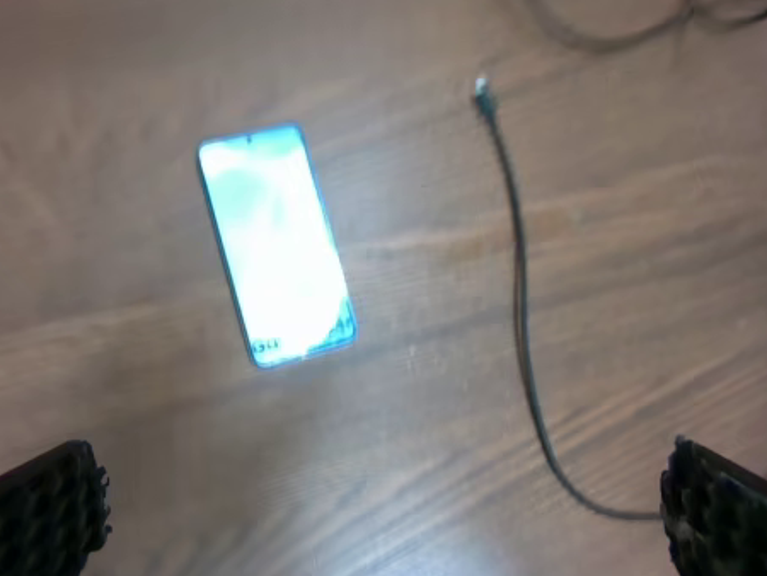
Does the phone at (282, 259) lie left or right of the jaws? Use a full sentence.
To line up with the phone at (282, 259), the gripper must shift left.
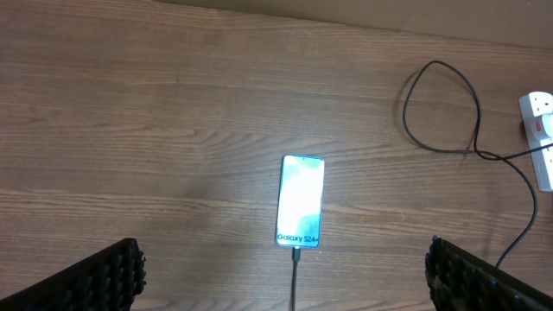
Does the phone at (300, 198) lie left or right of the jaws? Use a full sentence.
To line up with the phone at (300, 198), the gripper must shift right.
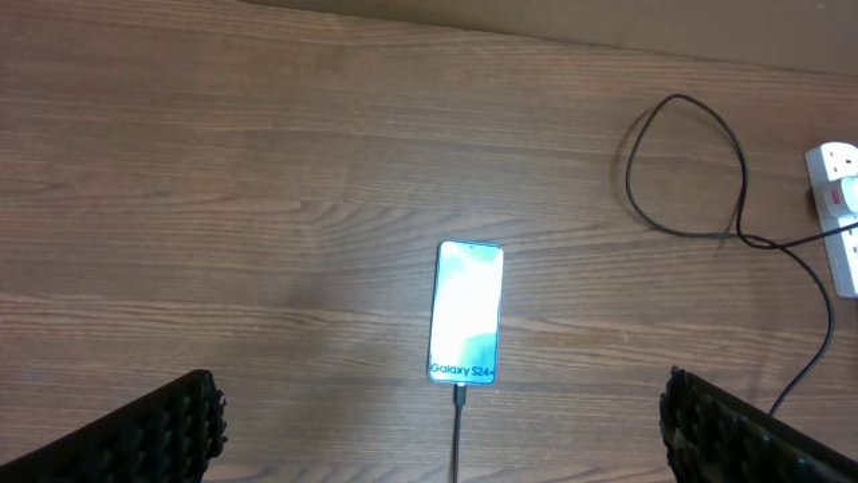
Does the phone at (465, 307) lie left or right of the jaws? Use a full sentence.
To line up with the phone at (465, 307), the gripper must shift right.
